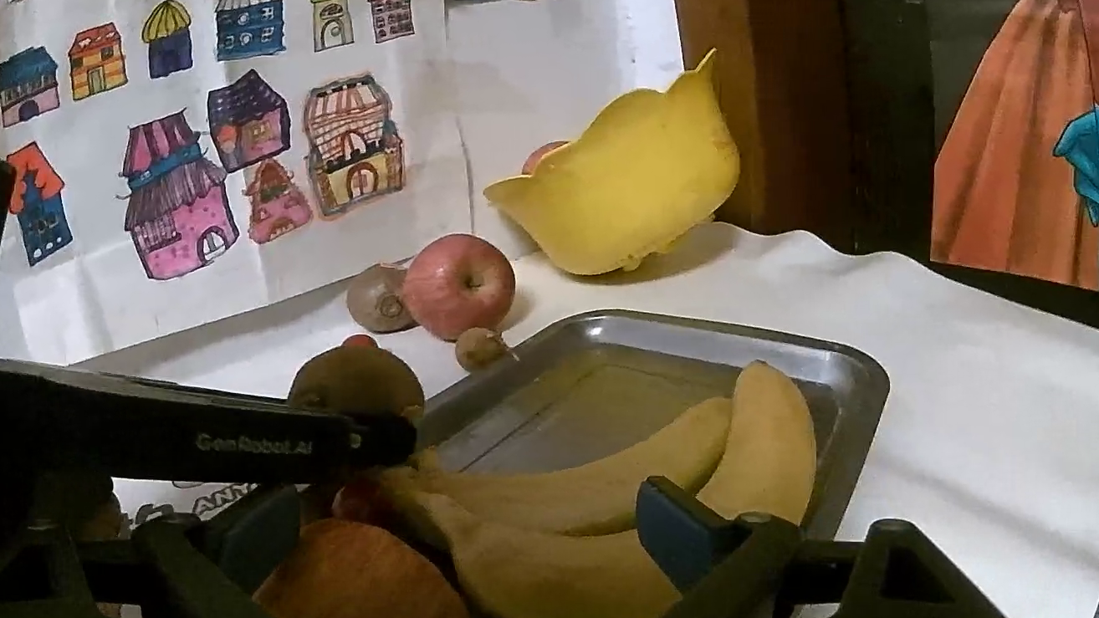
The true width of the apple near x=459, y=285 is 6.9 cm.
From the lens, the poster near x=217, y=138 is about 40.1 cm away.
